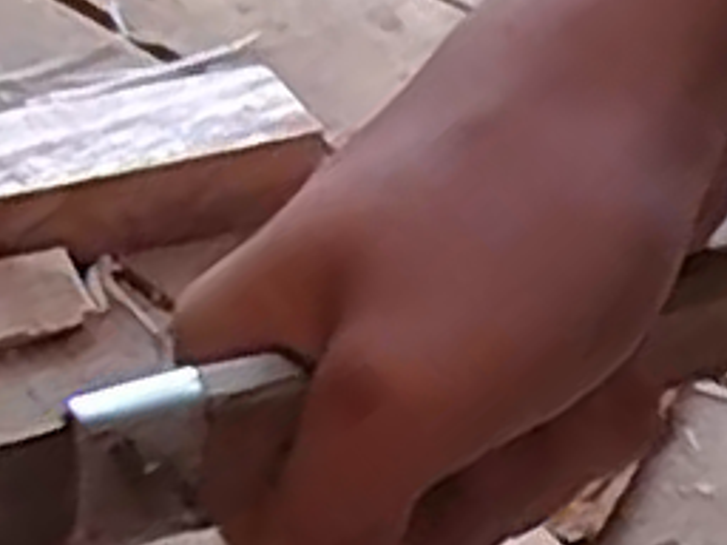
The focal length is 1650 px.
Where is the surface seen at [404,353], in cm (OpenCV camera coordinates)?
(0.6, 1.1, 21.9)

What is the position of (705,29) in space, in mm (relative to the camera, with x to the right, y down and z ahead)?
(49, -35, 234)

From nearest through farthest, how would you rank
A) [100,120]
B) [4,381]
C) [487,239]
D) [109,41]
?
1. [487,239]
2. [4,381]
3. [100,120]
4. [109,41]

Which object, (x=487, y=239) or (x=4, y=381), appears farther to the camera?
(x=4, y=381)

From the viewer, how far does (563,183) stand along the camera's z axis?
22.4cm

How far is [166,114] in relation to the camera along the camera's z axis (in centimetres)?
50.2

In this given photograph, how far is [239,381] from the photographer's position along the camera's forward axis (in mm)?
233

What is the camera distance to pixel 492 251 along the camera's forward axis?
0.221 metres

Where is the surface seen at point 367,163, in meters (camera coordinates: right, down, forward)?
(0.001, -0.016, 0.236)

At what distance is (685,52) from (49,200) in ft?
0.906

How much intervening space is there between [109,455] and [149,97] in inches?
11.93

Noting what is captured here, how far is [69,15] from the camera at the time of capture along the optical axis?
0.627 metres

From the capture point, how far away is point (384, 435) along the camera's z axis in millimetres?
222

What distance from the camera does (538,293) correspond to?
0.221 meters

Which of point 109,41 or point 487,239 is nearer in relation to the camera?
point 487,239

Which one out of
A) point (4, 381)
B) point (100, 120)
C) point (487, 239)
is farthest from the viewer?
point (100, 120)

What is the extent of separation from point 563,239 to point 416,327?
0.92 inches

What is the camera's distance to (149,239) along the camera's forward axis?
490 millimetres

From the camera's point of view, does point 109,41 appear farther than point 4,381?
Yes

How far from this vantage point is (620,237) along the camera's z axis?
0.224 metres

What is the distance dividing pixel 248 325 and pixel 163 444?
0.96 inches

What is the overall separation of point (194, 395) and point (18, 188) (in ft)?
0.834

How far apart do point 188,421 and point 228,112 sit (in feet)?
0.933
